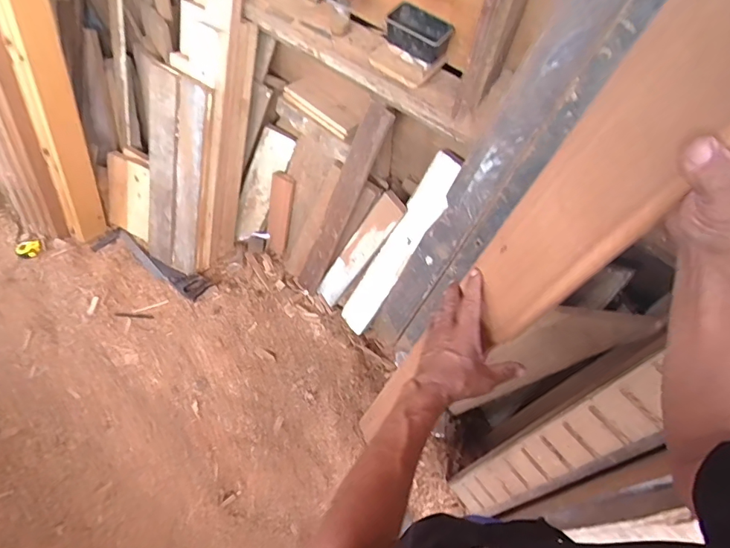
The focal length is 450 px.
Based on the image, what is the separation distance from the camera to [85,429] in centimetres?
136.8

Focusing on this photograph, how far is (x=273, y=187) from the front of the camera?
5.165ft

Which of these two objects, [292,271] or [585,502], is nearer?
[585,502]

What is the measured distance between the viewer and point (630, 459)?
2.625 feet

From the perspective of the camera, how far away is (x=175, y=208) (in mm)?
1477

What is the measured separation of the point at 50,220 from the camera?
1594 mm

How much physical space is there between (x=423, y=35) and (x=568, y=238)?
28.46 inches

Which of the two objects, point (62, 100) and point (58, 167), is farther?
point (58, 167)

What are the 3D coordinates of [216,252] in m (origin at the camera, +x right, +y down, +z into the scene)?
(-0.537, -0.077, 1.627)

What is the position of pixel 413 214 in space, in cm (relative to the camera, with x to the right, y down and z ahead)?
(13.8, -17.0, 129.2)

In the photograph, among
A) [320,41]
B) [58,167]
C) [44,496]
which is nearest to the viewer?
[320,41]

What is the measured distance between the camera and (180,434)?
1.38 m

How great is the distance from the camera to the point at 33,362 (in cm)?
143.1

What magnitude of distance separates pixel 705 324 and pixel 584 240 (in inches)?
4.64

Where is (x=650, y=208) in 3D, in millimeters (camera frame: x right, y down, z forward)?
(220, -50, 347)

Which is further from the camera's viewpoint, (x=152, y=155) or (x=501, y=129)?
(x=152, y=155)

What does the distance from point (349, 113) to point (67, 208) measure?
1018mm

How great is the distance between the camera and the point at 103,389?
141.3 centimetres

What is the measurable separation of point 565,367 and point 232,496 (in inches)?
38.89

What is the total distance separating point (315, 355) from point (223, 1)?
1.05 m

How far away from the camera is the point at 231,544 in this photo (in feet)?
4.09

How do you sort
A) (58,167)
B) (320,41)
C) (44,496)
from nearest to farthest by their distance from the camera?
(320,41), (44,496), (58,167)

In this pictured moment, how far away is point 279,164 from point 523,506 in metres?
1.24
